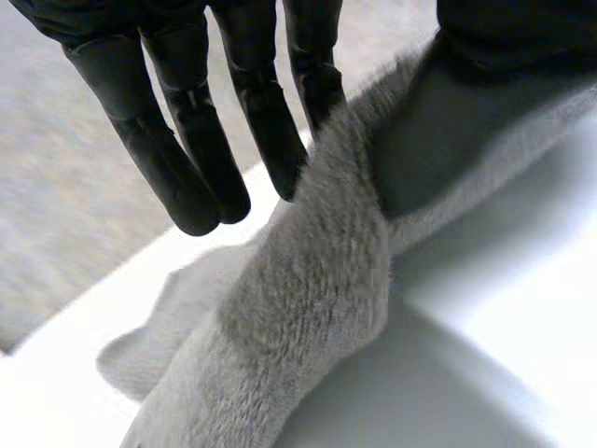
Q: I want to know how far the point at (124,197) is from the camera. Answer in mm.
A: About 640 millimetres.
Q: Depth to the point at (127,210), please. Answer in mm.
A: About 646 millimetres.
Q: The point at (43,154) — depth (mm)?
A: About 582 millimetres.
